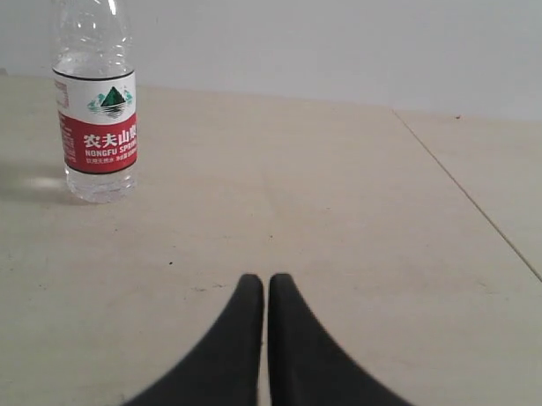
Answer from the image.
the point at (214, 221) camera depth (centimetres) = 40.8
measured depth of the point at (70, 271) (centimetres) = 34.0
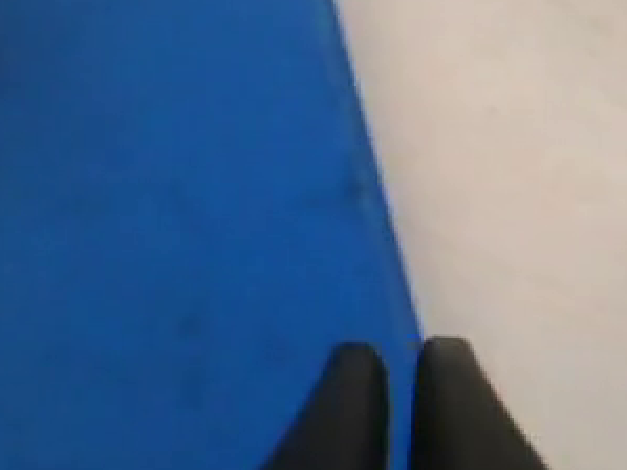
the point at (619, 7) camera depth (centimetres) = 16.8
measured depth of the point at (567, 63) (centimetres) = 17.1
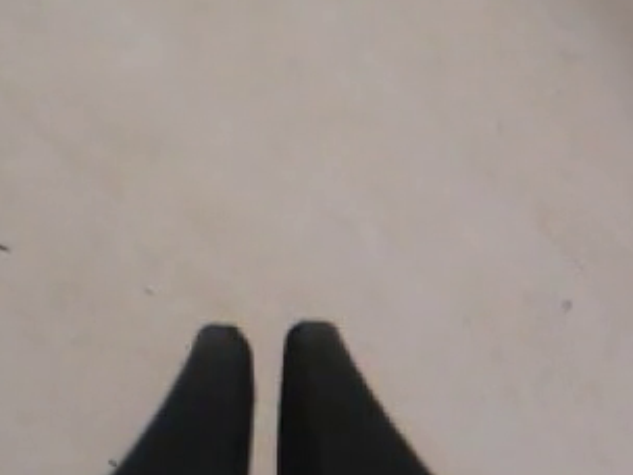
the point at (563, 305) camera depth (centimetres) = 40.2
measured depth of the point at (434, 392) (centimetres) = 39.8
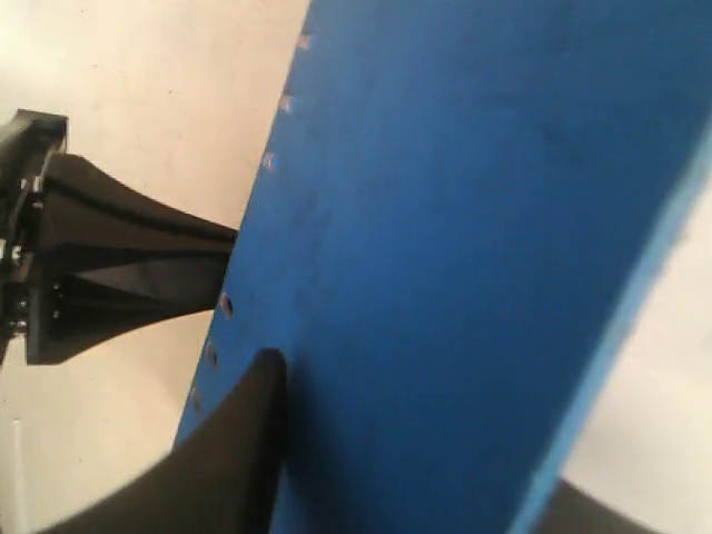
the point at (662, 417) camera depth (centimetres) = 11.8
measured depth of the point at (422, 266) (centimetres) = 7.7
